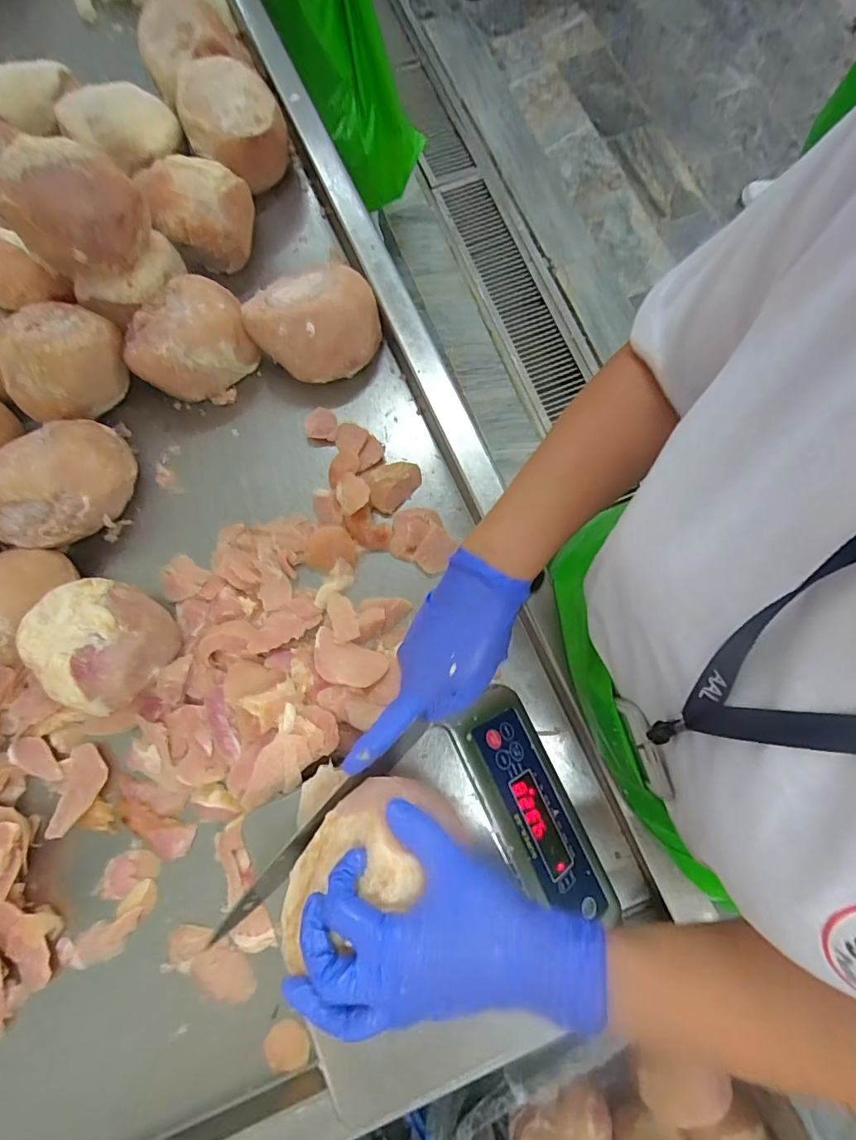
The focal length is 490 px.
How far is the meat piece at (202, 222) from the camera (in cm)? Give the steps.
Edges: (146, 205), (254, 205)
Actual size ≈ 13.3 cm
Apparent size = 254 − 146 = 108 px
Depth = focal length × actual size / apparent size = 490 × 13.3 / 108 = 60.3 cm
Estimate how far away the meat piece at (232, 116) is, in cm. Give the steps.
Edges: (204, 57), (263, 193)
Actual size ≈ 19.1 cm
Apparent size = √((263 − 204)² + (193 − 57)²) = 148 px
Depth = focal length × actual size / apparent size = 490 × 19.1 / 148 = 63.2 cm
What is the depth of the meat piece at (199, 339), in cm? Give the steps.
Edges: (123, 353), (260, 353)
Actual size ≈ 16.1 cm
Apparent size = 260 − 123 = 137 px
Depth = focal length × actual size / apparent size = 490 × 16.1 / 137 = 57.6 cm
